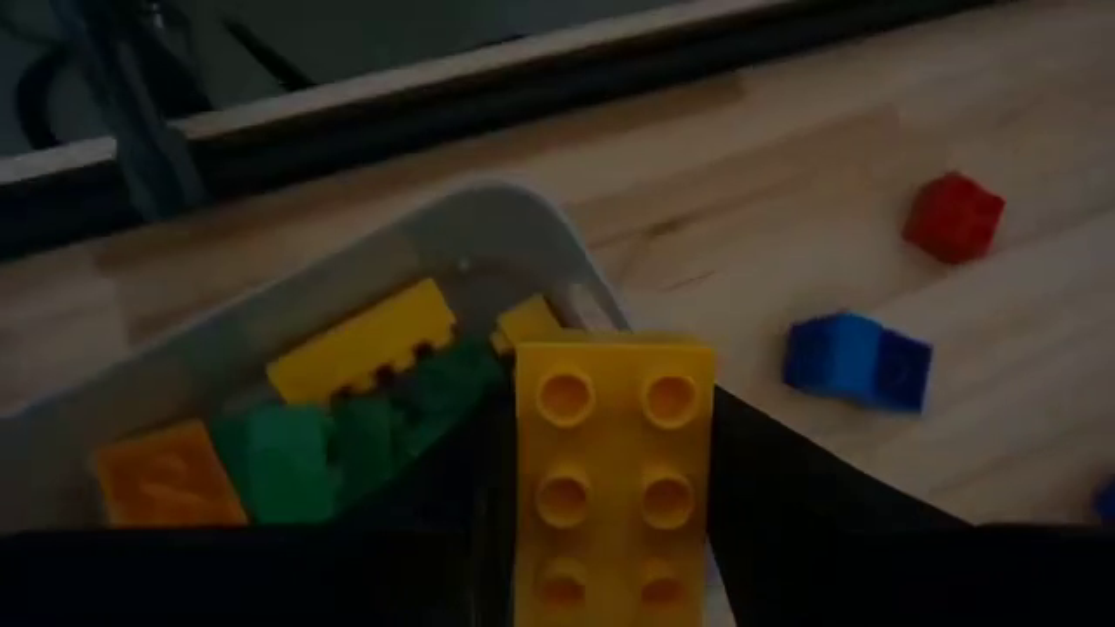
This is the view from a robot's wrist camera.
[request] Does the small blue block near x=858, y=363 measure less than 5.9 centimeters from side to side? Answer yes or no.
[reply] Yes
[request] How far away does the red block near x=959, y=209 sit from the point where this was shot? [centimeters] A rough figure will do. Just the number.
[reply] 26
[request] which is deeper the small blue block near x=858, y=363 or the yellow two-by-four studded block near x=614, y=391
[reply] small blue block
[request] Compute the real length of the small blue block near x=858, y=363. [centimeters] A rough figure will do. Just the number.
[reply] 6
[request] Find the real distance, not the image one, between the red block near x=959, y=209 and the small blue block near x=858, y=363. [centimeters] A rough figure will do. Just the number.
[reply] 10
